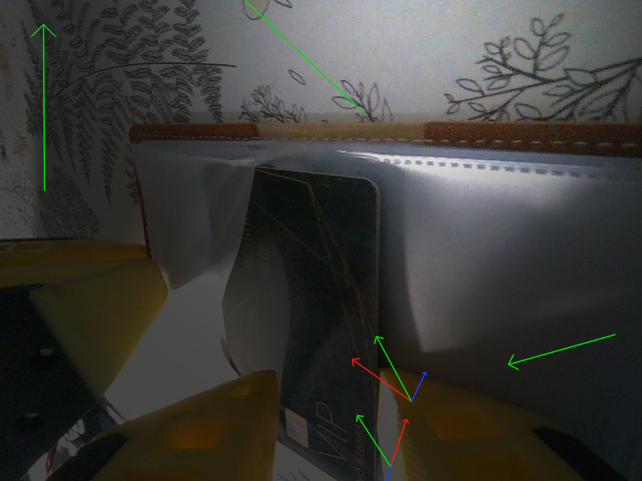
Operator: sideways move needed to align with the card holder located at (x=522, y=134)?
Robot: 0.03 m right
